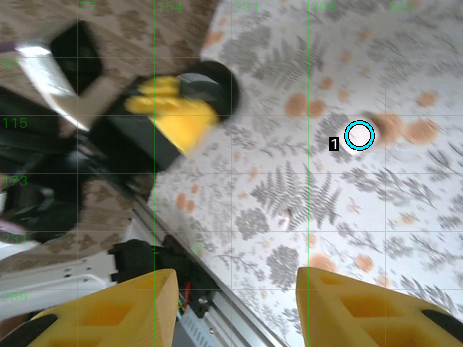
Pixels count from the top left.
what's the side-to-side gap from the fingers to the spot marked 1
right: 154 mm

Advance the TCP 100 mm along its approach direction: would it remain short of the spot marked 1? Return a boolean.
true

